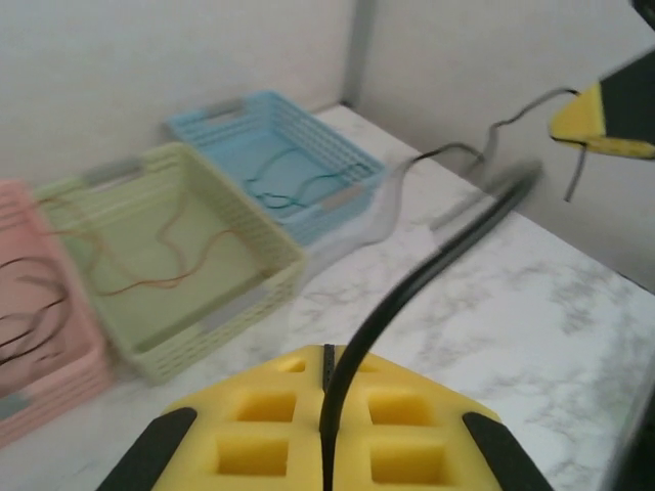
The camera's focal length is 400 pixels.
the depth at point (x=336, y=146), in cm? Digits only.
65.6
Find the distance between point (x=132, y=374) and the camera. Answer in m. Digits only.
0.425
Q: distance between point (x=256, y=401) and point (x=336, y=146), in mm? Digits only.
616
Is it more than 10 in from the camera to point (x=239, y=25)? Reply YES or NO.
YES
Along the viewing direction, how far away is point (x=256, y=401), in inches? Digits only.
2.8
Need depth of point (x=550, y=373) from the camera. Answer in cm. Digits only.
48.6
